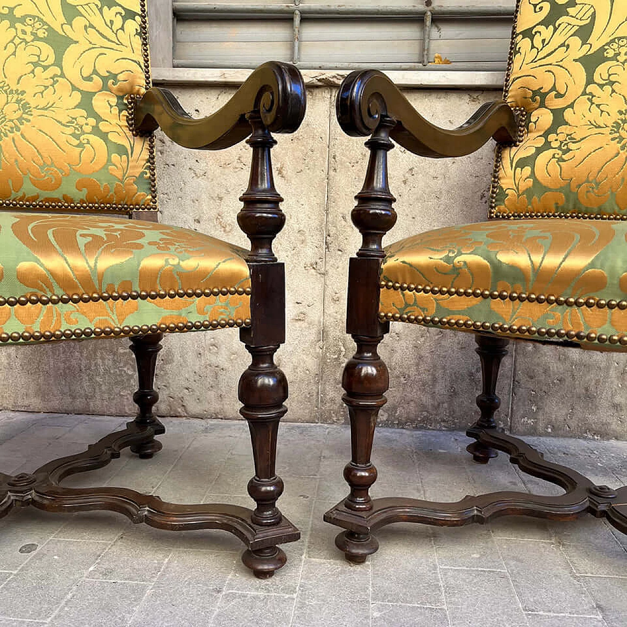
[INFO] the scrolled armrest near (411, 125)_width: 6cm
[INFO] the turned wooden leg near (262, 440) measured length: 37cm
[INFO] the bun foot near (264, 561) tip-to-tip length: 7cm
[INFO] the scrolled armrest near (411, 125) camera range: 146cm
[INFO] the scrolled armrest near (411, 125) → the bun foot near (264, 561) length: 74cm
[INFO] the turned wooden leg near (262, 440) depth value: 142cm
